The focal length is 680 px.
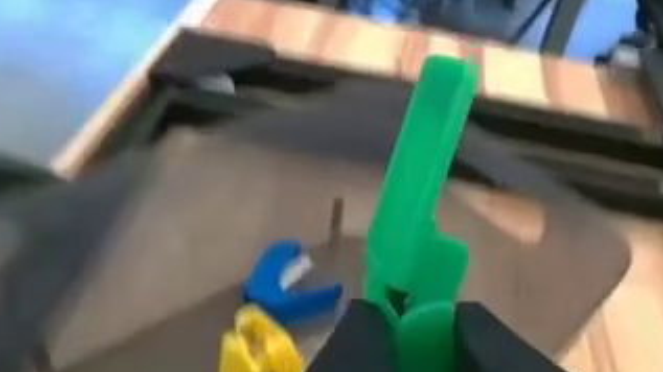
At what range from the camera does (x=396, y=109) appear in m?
0.297

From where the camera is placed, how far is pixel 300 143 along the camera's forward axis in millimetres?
295

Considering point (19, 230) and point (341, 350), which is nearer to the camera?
point (341, 350)

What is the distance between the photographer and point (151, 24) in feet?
7.478

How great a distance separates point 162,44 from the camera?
1.430 feet

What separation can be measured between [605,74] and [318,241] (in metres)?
0.312

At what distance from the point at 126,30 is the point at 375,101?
6.864 feet

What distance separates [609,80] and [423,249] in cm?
46.0

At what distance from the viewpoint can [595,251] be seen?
9.45 inches

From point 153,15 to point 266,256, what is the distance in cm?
218.7

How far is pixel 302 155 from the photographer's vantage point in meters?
0.300

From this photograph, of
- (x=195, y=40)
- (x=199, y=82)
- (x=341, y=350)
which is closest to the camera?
(x=341, y=350)

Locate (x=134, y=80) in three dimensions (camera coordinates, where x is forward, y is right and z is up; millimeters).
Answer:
(401, -113, 61)

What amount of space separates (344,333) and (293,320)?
197 millimetres

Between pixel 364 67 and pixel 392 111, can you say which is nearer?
pixel 392 111

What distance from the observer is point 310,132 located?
0.963ft

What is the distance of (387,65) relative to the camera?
19.04 inches

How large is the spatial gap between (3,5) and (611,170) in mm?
2295

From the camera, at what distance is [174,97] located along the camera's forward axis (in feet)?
1.270

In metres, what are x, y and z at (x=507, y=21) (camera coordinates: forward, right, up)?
(2.367, 0.619, 0.575)

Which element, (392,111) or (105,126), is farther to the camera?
(105,126)

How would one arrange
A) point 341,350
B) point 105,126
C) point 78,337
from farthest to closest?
point 105,126 → point 78,337 → point 341,350

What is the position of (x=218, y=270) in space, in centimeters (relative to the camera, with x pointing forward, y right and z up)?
(30.0, -4.9, -3.7)
